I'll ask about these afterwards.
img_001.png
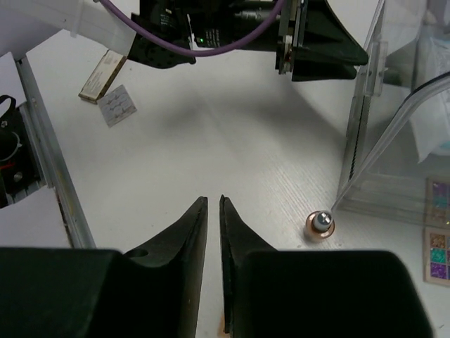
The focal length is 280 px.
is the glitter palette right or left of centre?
Right

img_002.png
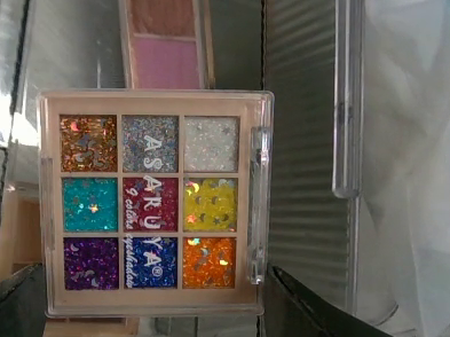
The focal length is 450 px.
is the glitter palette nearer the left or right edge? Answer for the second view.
Left

